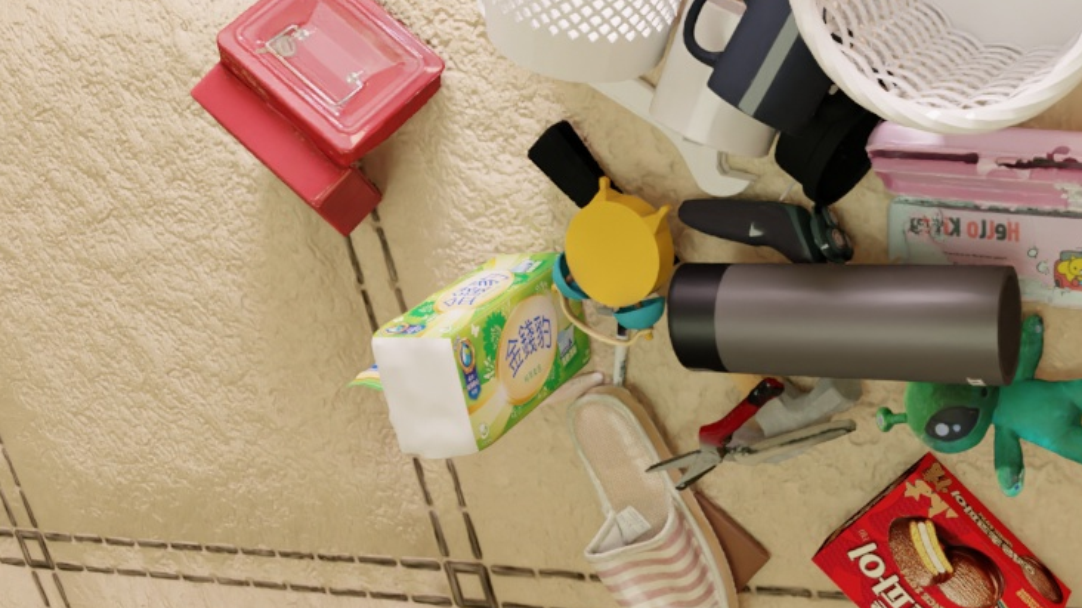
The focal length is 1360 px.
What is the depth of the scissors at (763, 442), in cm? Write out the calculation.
Edge pixels: (648, 466), (856, 397)
Real size across the line of sight ~ 17.2 cm
Apparent size = sqrt((856 - 648)**2 + (466 - 397)**2) = 219 px
Depth = focal length * real size / apparent size = 1360 * 17.2 / 219 = 106.8 cm
